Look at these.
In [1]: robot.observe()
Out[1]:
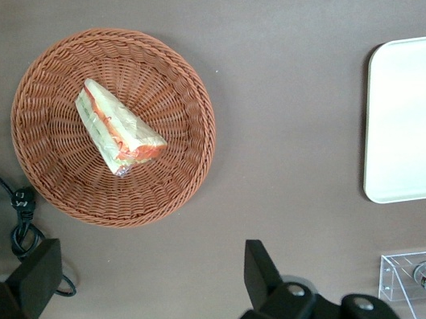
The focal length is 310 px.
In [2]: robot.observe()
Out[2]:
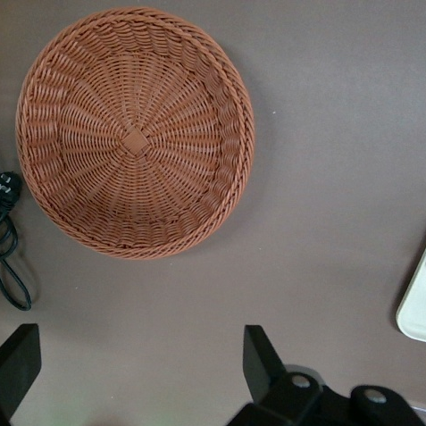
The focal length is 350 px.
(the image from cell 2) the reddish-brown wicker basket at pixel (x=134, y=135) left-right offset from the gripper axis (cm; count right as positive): -3.2
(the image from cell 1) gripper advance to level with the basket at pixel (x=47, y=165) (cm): 31.7
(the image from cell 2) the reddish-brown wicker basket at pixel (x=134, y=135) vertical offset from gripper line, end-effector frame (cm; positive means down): -11.1
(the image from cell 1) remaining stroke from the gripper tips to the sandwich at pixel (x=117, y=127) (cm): 23.7
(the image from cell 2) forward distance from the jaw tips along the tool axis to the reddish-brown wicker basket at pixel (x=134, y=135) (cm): 30.5
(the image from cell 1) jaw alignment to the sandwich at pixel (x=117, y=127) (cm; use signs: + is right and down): -6.3, -3.6
